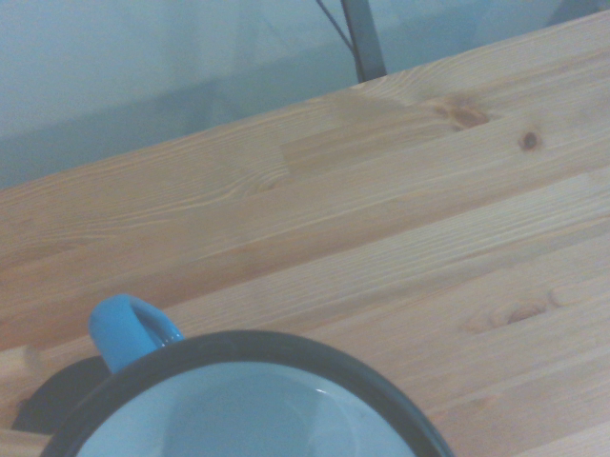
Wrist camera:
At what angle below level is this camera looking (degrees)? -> 65°
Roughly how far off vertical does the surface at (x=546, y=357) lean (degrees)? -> 90°
